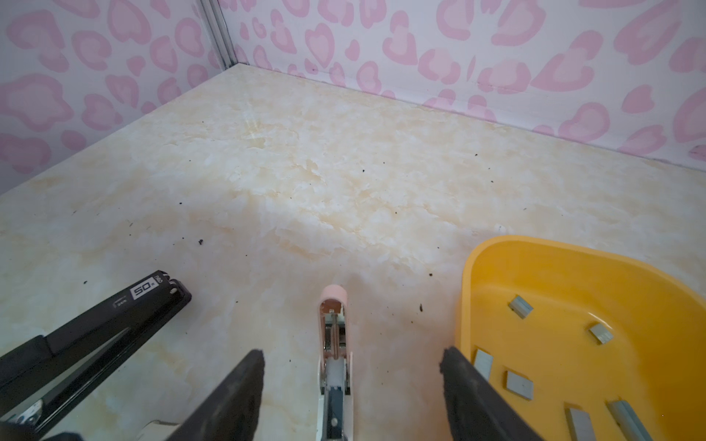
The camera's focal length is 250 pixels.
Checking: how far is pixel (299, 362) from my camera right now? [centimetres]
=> 21.5
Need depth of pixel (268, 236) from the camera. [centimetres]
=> 29.8
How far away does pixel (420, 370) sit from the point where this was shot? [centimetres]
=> 20.8
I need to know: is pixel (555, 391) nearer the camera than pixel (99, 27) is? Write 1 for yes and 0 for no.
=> 1
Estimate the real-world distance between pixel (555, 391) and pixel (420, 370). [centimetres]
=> 10.4
